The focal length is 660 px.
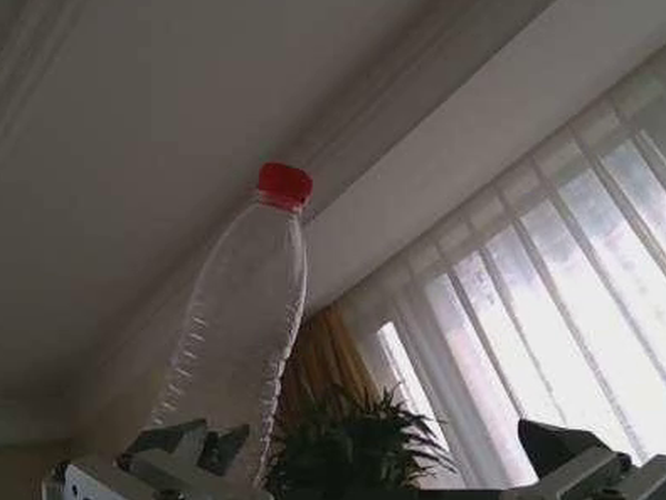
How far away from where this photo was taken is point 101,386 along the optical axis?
3.204 metres

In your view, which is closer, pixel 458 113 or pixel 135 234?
pixel 458 113

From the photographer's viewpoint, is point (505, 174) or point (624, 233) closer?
point (624, 233)

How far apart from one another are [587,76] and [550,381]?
3.824 feet

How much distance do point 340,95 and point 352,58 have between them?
169 mm

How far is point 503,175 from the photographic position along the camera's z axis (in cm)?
286.0

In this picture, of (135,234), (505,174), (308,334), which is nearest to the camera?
(135,234)

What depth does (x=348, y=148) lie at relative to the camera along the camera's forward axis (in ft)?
7.489

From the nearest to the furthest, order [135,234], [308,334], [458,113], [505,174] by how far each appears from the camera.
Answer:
[458,113] < [135,234] < [505,174] < [308,334]

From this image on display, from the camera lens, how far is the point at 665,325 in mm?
2354

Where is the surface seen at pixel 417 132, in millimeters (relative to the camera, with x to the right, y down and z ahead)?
(274, -378, 2145)

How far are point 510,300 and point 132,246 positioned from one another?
1.557 meters

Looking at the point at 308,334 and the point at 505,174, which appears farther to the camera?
the point at 308,334

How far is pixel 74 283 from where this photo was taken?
261.3 centimetres

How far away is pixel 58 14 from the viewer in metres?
1.619

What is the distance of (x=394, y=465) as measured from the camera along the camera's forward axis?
7.521 feet

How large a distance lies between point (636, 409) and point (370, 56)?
5.177 feet

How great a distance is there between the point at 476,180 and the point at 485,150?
0.226 metres

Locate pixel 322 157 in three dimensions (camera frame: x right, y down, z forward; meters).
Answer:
(-0.038, -0.326, 2.359)

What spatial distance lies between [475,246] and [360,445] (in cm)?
111.0

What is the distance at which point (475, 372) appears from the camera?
284.1 cm

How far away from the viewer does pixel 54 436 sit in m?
3.322

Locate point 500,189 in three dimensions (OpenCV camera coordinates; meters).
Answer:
(0.724, -0.260, 2.865)
